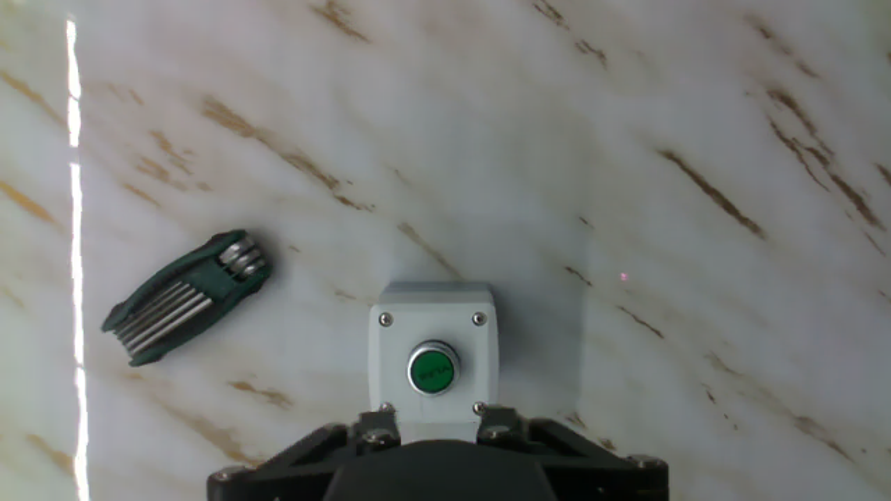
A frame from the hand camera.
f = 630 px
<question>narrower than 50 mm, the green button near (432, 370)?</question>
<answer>yes</answer>
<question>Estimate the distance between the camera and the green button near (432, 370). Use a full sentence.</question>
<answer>The green button near (432, 370) appears at a camera distance of 332 mm.</answer>
